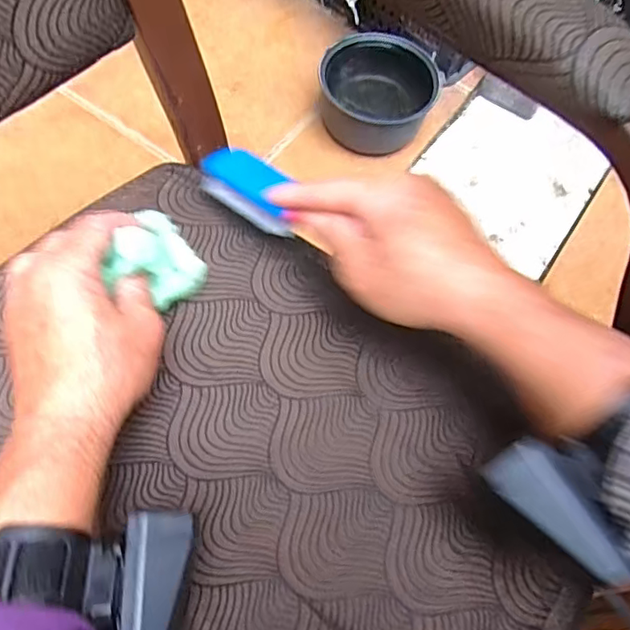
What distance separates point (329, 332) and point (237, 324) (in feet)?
0.203

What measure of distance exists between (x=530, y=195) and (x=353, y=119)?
0.315 meters

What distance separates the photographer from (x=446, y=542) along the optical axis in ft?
1.113

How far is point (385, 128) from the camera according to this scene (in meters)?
0.953

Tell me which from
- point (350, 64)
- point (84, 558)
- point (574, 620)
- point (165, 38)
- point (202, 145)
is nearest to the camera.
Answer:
point (84, 558)

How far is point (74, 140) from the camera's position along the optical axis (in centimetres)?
97.1

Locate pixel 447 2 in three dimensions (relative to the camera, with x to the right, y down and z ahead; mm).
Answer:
(60, -142, 260)

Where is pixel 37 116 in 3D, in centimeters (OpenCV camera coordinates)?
(-47.7, -34.0, 98.6)

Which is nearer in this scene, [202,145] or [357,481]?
[357,481]

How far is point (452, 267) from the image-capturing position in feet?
0.923

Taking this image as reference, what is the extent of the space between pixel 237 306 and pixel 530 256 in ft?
2.249

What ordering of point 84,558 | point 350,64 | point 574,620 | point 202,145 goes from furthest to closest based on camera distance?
point 350,64 → point 202,145 → point 574,620 → point 84,558

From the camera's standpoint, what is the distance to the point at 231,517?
13.49 inches

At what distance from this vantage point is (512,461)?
265mm

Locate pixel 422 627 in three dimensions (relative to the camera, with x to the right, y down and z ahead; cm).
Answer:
(6.0, 17.3, 31.9)

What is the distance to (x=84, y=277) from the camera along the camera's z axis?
0.293m

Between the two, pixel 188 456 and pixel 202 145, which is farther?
pixel 202 145

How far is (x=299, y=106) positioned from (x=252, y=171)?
0.706 m

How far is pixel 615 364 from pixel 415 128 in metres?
0.767

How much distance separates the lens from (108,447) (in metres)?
0.272

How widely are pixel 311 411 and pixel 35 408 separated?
0.536 feet

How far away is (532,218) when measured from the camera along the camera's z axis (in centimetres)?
93.3

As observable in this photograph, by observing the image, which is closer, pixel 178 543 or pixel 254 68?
pixel 178 543
